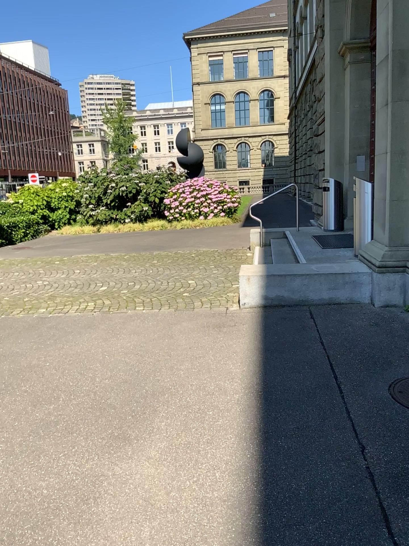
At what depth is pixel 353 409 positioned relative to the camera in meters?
2.95

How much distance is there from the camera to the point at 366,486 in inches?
87.4

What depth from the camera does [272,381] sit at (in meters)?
3.42

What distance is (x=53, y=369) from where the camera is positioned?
3887 millimetres

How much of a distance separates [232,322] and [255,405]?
6.11 ft

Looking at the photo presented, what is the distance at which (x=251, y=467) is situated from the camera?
2461mm

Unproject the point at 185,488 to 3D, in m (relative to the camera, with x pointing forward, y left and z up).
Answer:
(2.32, 0.09, -1.13)

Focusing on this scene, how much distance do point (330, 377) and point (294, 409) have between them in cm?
56

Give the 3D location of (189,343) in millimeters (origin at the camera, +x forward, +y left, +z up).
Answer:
(4363, 134, -732)

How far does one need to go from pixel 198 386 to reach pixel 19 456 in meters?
1.33

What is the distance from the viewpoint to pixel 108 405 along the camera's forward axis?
10.6ft

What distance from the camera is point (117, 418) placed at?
120 inches

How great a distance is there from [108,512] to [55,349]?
7.83 ft

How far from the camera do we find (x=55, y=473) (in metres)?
2.48

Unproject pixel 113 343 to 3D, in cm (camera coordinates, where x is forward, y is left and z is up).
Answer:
(444, 89, -75)

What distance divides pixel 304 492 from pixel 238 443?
557 mm

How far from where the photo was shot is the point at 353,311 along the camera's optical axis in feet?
16.2
